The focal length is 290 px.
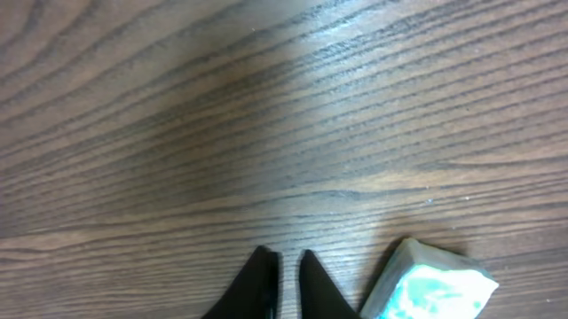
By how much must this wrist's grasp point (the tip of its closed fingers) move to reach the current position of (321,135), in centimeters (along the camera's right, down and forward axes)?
(2.1, -4.8, 6.3)

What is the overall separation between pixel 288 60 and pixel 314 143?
1.79 inches

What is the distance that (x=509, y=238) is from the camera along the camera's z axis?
7.16 inches

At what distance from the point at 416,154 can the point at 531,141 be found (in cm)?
6.5

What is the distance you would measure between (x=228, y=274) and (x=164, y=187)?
2.77 inches

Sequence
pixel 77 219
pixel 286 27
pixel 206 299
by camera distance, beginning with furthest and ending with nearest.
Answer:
pixel 206 299 → pixel 77 219 → pixel 286 27

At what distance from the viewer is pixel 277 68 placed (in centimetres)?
14.7

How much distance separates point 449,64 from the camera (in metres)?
0.147

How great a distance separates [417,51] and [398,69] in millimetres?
12

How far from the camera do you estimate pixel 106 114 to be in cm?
15.3

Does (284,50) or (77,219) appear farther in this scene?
(77,219)

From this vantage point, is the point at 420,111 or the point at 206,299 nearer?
the point at 420,111

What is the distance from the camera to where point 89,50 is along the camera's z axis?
142 millimetres

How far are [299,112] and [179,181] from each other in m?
0.079

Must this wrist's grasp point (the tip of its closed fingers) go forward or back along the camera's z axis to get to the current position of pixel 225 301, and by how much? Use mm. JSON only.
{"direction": "back", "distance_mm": 35}

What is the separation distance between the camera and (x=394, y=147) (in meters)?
0.161

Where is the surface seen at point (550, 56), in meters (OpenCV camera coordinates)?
(0.136, -0.054, 0.146)

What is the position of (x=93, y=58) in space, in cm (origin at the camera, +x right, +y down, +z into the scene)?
(-9.7, -5.1, 14.4)

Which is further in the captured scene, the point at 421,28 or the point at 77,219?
the point at 77,219

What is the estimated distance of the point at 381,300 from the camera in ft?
0.578

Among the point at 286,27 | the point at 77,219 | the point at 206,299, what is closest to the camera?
the point at 286,27

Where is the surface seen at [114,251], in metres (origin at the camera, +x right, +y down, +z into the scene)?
(-0.107, 0.057, 0.180)

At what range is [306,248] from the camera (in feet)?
0.595

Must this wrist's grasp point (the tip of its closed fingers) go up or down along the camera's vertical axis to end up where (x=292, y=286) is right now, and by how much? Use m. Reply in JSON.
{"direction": "down", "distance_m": 0.050}

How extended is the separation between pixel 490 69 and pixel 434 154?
0.051 m

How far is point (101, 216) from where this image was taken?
0.172 meters

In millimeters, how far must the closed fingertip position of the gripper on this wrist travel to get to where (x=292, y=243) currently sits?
87
